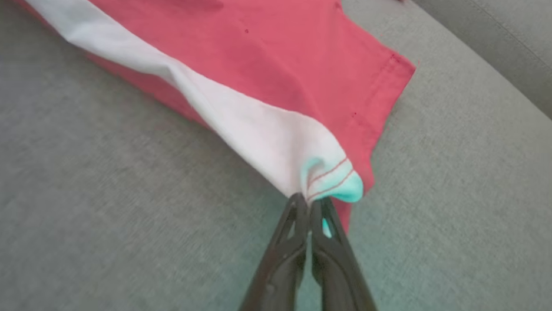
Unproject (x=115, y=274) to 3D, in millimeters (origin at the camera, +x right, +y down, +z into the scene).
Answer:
(-62, 46, 116)

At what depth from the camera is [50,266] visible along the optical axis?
0.114 metres

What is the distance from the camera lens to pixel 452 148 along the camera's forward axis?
0.598ft

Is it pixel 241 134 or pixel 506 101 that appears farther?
pixel 506 101

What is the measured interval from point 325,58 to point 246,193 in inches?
3.68

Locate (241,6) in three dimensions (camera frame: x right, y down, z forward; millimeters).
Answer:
(-20, -88, 183)

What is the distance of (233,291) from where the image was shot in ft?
0.392

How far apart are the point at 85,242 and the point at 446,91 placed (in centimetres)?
23.7

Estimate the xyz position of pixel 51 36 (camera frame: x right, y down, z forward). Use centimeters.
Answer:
(-10.9, -5.7, 15.3)

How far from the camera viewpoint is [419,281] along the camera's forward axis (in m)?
0.137

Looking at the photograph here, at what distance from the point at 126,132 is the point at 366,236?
12.4cm

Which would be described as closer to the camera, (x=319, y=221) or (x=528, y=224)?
(x=319, y=221)

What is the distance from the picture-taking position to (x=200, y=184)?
5.33 inches

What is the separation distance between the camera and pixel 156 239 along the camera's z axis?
0.123 metres

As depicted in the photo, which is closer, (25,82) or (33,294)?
(33,294)

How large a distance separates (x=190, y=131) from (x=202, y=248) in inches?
2.19

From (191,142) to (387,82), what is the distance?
124 millimetres

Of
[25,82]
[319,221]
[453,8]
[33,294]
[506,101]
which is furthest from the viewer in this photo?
[453,8]

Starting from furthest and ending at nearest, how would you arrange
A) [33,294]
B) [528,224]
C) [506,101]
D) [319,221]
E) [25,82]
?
1. [506,101]
2. [528,224]
3. [25,82]
4. [33,294]
5. [319,221]

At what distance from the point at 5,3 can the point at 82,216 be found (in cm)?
12.0

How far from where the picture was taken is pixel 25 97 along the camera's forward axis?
13.8 cm

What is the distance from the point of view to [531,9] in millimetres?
386

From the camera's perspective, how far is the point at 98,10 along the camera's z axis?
151 mm
